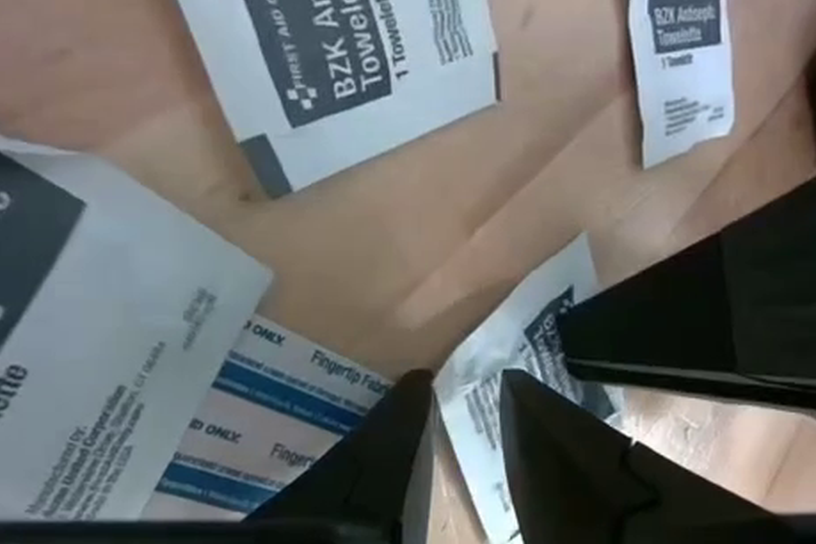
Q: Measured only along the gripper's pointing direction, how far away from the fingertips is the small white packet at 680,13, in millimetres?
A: 72 millimetres
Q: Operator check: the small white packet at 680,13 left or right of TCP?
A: right
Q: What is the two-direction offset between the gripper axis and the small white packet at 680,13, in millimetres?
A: 57 millimetres right, 73 millimetres up
